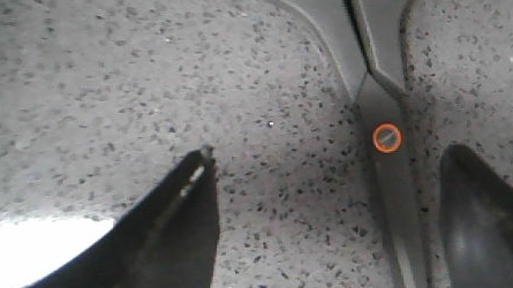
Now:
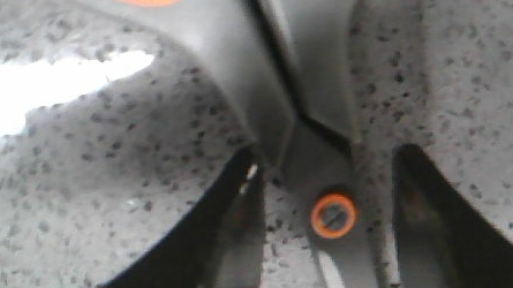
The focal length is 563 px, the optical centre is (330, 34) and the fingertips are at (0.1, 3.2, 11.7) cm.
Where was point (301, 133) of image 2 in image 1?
[369, 81]
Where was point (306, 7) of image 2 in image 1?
[376, 5]
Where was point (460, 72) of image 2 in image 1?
[468, 64]
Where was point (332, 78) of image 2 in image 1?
[389, 50]
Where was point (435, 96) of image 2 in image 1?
[452, 78]
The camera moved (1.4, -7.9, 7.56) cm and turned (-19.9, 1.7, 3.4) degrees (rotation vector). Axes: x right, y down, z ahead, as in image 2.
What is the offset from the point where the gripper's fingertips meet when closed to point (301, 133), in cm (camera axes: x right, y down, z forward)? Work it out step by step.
In image 1: (369, 81)
Lens distortion: small
Without the rotation = (369, 81) rotated by (19.9, -1.7, -3.4) degrees = (350, -120)
Shift in y = -120 - 133 = -253 px
Pixels from centre = -120 - 34 = -154 px
Depth = (focal length * move down - pixels from centre * move ahead) / shift = (563 * (-7.9) - (-154) * 7.56) / (-253) = (-4447.7 - (-1164.24)) / (-253) = -3283.46 / (-253) = 13.0 cm
Right of the camera = (x - centre x) * depth / focal length = (301 - 330) * 13.0 / 563 = -0.7 cm
Down from the camera = (y - centre y) * depth / focal length = (133 - 34) * 13.0 / 563 = 2.3 cm
From the fingertips = (right, down, depth) - fingertips = (-0.7, 2.3, 13.0) - (0.1, 3.2, 11.7) = (-0.8, -0.9, 1.3) cm
Between the fingers? no
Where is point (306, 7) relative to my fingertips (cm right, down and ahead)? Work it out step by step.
In image 1: (376, 5)
Lens distortion: small
Without the rotation = (376, 5) rotated by (19.9, -1.7, -3.4) degrees = (354, -205)
Shift in y = -205 - 7 = -212 px
Pixels from centre = -205 - 34 = -239 px
Depth = (focal length * move down - pixels from centre * move ahead) / shift = (563 * (-7.9) - (-239) * 7.56) / (-212) = (-4447.7 - (-1806.84)) / (-212) = -2640.86 / (-212) = 12.5 cm
Right of the camera = (x - centre x) * depth / focal length = (306 - 330) * 12.5 / 563 = -0.5 cm
Down from the camera = (y - centre y) * depth / focal length = (7 - 34) * 12.5 / 563 = -0.6 cm
From the fingertips = (right, down, depth) - fingertips = (-0.5, -0.6, 12.5) - (0.1, 3.2, 11.7) = (-0.6, -3.8, 0.8) cm
Between the fingers? no
